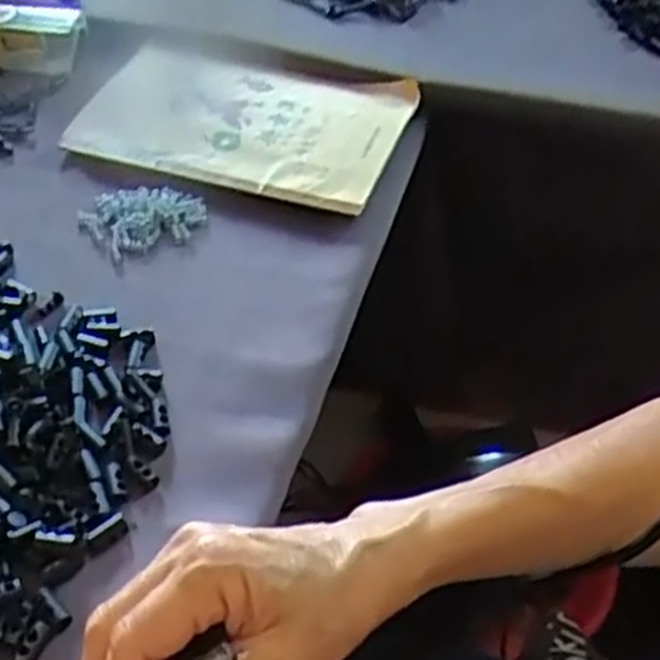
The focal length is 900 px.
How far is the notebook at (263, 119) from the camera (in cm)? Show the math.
Opposite edges: (101, 87), (394, 150)
Real span ≈ 19.8 cm
Span in pixels = √((394 - 101)² + (150 - 87)²) = 300 px
Distance = focal length · real span / span in pixels = 900 · 19.8 / 300 = 59.4 cm
